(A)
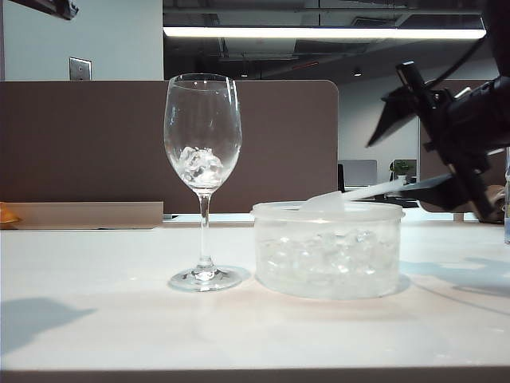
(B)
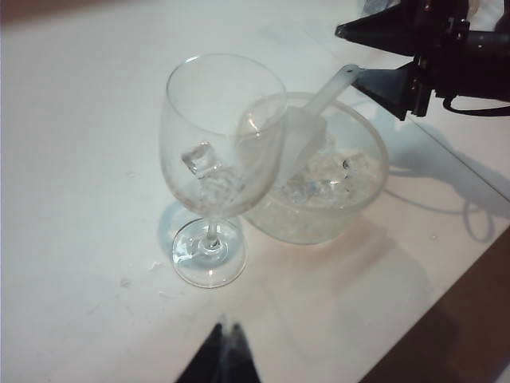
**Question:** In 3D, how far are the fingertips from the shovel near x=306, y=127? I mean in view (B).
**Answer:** 32.0 cm

